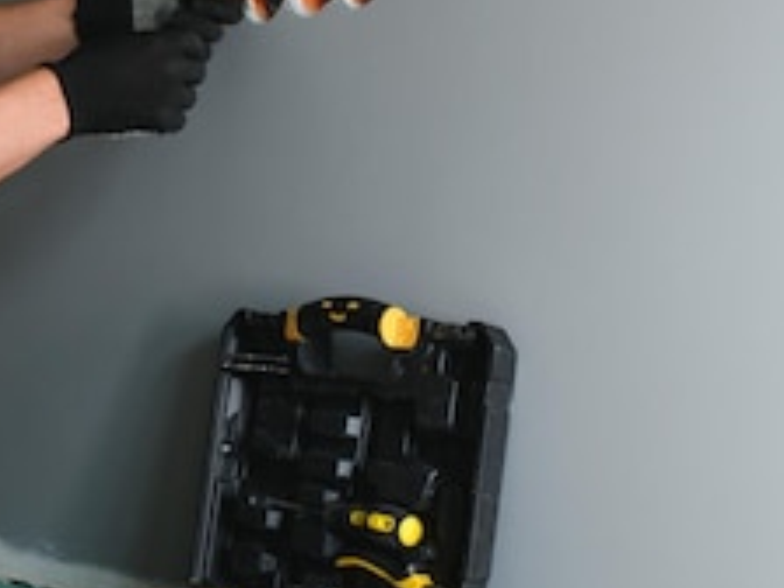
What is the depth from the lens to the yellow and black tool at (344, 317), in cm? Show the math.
Edge pixels: (282, 317), (422, 329)
Real size across the line of sight ~ 14.8 cm
Size in the image = sqrt((422 - 282)**2 + (329 - 317)**2) = 141 px
Focal length ~ 2250 px
Depth = focal length * real size / size in the image = 2250 * 14.8 / 141 = 236.2 cm
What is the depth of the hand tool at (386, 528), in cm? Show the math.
Edge pixels: (347, 522), (426, 533)
Real size across the line of sight ~ 8.1 cm
Size in the image = sqrt((426 - 347)**2 + (533 - 522)**2) = 80 px
Depth = focal length * real size / size in the image = 2250 * 8.1 / 80 = 227.8 cm
